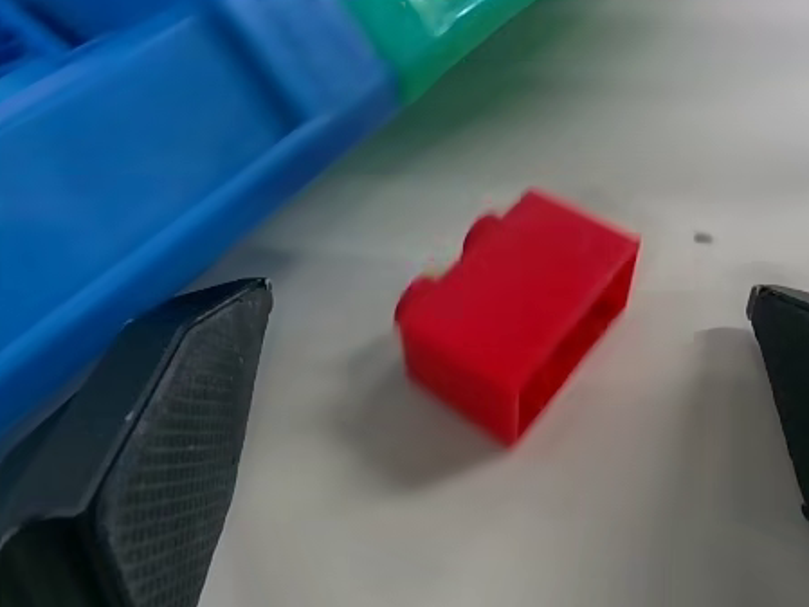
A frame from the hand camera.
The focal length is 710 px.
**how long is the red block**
approximately 3.3cm

